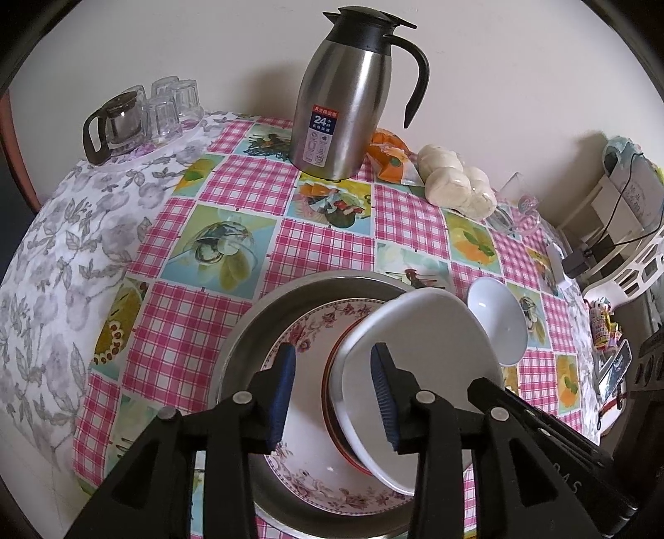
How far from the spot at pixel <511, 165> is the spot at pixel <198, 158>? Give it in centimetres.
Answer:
70.3 cm
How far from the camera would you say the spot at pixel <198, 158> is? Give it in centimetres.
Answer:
34.4 cm
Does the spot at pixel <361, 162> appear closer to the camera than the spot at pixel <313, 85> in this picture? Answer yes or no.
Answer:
No
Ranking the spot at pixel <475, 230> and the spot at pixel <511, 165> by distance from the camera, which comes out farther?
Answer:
The spot at pixel <511, 165>
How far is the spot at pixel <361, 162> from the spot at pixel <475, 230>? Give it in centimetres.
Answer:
23.7 cm
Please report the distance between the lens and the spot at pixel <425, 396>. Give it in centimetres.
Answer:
7.6 cm
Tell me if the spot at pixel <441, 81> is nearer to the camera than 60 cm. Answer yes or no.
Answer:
Yes
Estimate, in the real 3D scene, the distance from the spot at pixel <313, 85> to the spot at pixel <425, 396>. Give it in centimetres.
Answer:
35.6 cm
